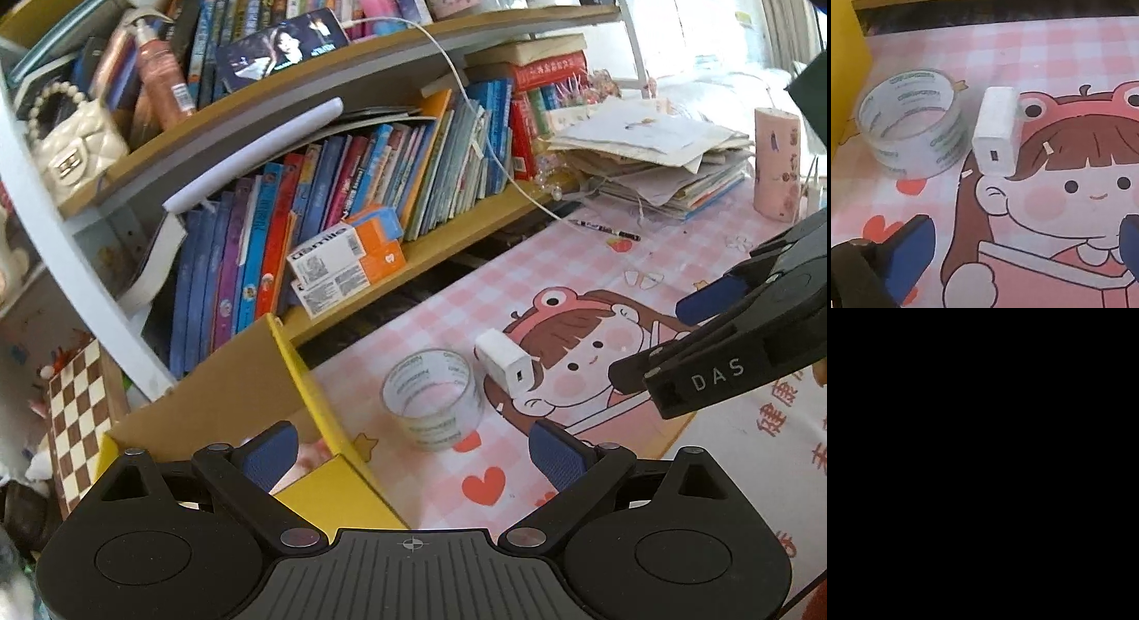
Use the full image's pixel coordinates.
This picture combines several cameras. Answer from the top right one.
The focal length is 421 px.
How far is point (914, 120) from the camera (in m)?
0.360
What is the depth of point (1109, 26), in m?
0.436
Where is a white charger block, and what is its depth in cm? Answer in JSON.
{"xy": [994, 131], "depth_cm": 28.6}
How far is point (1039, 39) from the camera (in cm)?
43.1
